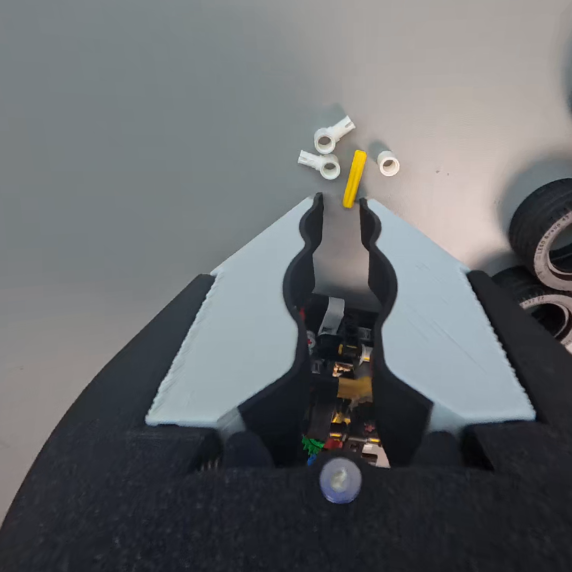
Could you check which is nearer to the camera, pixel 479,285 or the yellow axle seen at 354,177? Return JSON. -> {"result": "pixel 479,285"}
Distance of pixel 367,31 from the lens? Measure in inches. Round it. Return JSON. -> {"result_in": 4}
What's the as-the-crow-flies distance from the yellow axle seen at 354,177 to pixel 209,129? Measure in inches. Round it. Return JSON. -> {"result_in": 2}
